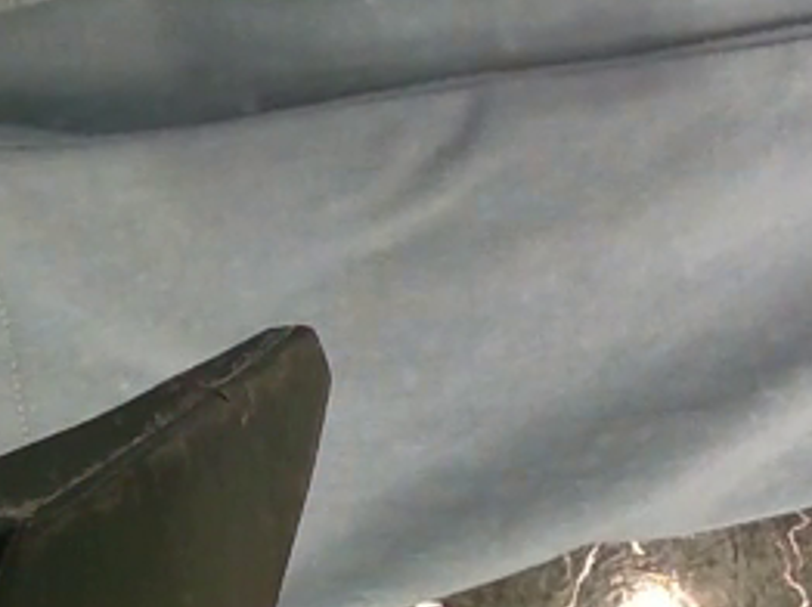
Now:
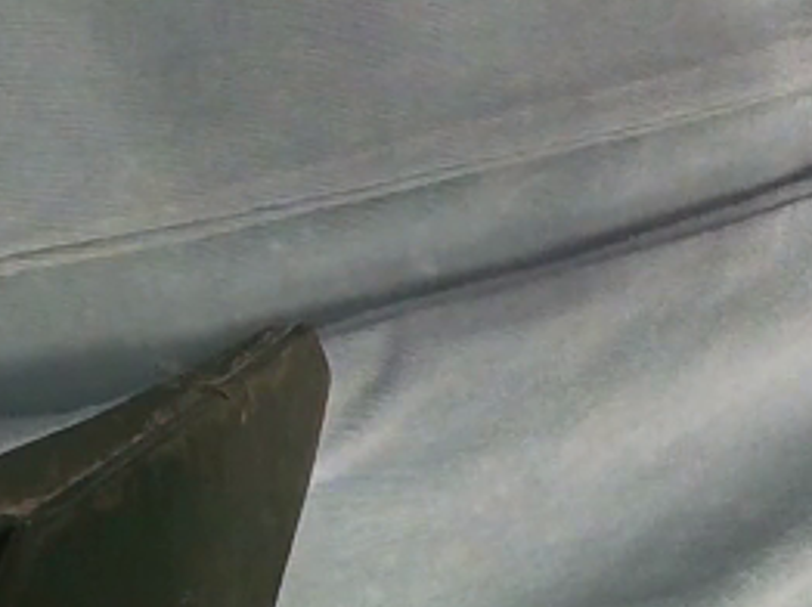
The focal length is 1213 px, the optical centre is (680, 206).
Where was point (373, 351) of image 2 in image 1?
[453, 114]
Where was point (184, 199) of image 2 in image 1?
out of view
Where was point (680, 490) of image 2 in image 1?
[717, 308]
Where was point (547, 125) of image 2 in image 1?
out of view
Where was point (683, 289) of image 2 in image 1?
[748, 99]
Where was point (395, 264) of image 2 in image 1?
[483, 33]
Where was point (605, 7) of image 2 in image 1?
out of view
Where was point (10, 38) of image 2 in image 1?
out of view
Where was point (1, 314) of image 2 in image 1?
[97, 24]
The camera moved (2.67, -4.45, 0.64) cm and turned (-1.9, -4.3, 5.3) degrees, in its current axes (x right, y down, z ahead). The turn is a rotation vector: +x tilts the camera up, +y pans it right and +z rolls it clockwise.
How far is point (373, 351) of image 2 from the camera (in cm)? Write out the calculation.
Same point in image 1: (453, 114)
Lens distortion: small
With the camera's turn undone = (453, 114) rotated by (1.9, 4.3, -5.3) degrees = (536, 92)
Disparity in y = 92 - 351 = -259 px
Pixels from centre = 92 - 206 = -114 px
Depth = (focal length * move down - pixels from centre * move ahead) / disparity = (1213 * (-4.45) - (-114) * 0.64) / (-259) = (-5397.85 - (-72.96)) / (-259) = -5324.89 / (-259) = 20.6 cm
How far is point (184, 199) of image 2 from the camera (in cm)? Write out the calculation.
Same point in image 1: out of view, so can't triangulate
Depth by eye ≈ 19.0 cm
